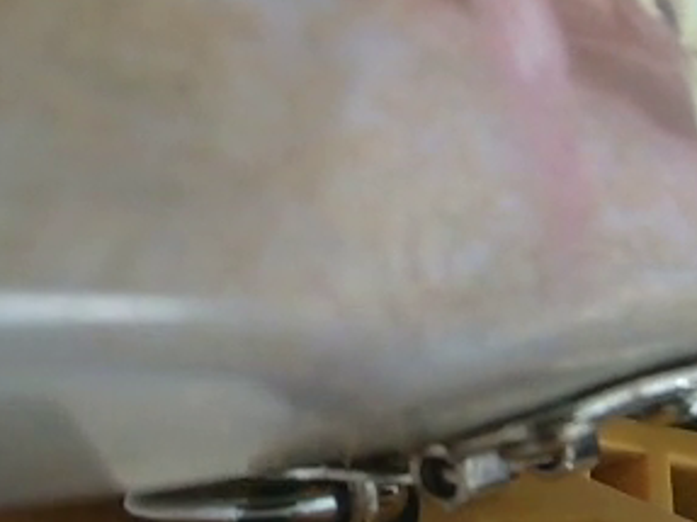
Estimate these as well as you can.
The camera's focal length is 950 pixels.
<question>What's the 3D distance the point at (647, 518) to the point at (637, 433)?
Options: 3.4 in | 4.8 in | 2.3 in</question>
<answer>2.3 in</answer>
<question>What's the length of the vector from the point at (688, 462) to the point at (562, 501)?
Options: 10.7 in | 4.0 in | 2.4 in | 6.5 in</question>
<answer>2.4 in</answer>
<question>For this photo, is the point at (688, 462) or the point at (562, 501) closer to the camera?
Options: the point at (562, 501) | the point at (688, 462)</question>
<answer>the point at (562, 501)</answer>
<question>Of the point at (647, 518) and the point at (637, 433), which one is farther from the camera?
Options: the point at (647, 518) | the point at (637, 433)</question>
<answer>the point at (637, 433)</answer>
